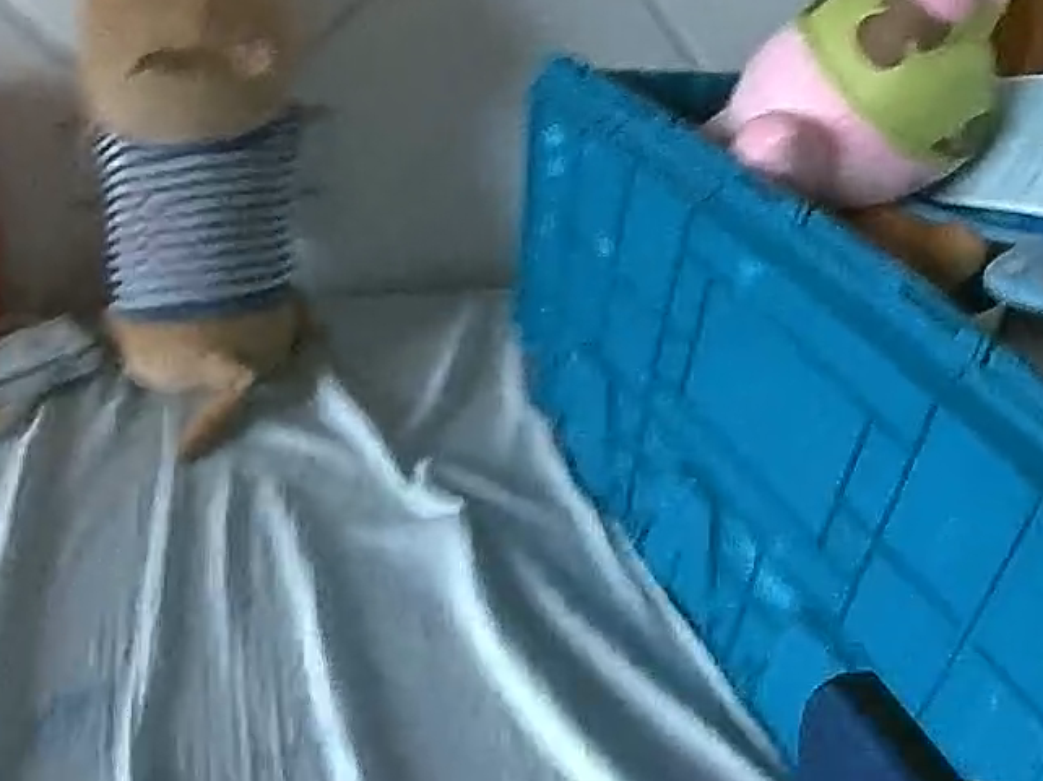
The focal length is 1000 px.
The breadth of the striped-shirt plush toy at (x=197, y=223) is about 14.9 centimeters.
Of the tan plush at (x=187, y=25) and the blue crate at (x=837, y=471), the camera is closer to the blue crate.
